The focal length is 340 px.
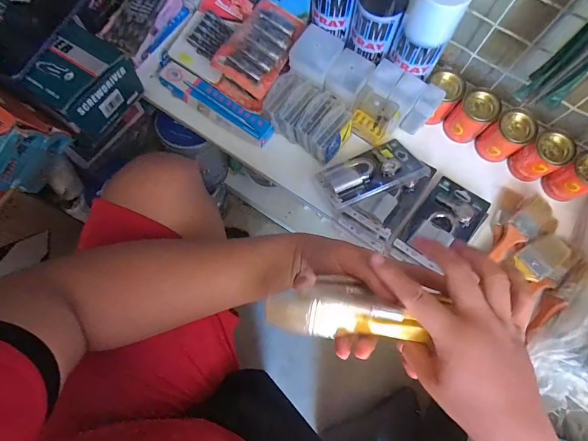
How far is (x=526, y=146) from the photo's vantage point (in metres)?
0.488

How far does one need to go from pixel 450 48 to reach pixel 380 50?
0.142 m

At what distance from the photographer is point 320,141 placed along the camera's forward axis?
1.582ft

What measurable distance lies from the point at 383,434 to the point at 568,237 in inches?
20.92

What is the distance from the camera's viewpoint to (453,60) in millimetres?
537

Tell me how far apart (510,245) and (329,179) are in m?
0.277

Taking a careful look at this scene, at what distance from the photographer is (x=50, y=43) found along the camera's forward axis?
452 mm

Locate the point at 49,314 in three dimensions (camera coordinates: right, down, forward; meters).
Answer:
(-0.200, 0.077, 0.277)

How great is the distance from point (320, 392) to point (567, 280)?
53.3 centimetres

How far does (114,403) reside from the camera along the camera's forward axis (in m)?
0.333

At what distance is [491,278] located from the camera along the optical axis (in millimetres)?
281

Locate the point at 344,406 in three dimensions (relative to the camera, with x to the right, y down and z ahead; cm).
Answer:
(11.1, 41.5, 75.3)

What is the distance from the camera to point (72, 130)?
463 mm

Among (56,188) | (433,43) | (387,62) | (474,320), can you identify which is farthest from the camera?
(56,188)

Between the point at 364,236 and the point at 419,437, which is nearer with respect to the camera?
the point at 364,236

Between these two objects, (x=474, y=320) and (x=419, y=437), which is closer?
(x=474, y=320)

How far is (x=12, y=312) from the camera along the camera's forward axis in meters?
0.257

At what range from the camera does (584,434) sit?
66.6cm

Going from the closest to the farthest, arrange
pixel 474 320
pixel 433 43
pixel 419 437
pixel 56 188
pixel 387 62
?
pixel 474 320
pixel 433 43
pixel 387 62
pixel 56 188
pixel 419 437

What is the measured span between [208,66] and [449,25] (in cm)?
34.6

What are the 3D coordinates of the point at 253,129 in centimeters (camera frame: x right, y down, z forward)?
(-6.3, -14.4, 53.2)

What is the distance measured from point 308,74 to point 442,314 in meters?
0.371
